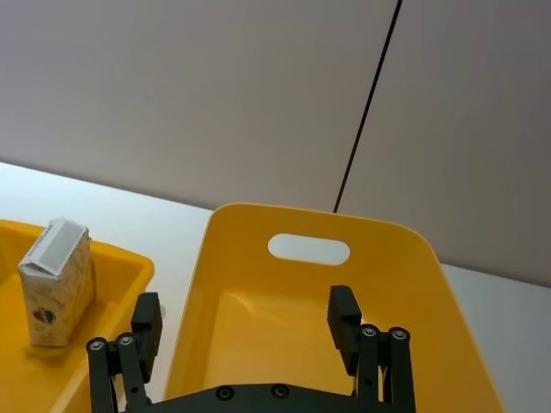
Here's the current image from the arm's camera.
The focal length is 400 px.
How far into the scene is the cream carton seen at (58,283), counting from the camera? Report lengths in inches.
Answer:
about 12.1 inches
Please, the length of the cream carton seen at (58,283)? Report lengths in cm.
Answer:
about 11.5 centimetres
